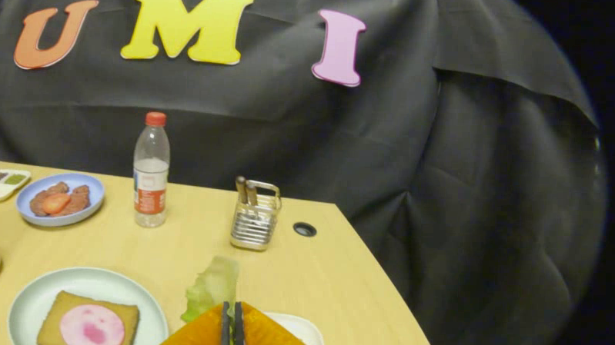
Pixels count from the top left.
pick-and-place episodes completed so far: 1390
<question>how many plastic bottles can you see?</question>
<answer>just one</answer>
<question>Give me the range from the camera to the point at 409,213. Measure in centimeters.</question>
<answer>I'd say 86.3 centimeters.</answer>
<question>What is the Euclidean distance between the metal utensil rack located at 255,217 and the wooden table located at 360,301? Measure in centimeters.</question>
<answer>The distance is about 26.0 centimeters.</answer>
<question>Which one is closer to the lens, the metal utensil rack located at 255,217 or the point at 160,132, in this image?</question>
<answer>I'd say the point at 160,132.</answer>
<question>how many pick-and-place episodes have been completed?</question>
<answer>1390 episodes</answer>
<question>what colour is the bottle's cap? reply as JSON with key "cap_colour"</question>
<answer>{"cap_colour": "red"}</answer>
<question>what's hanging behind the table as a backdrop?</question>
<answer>black sheeting with colourful letters</answer>
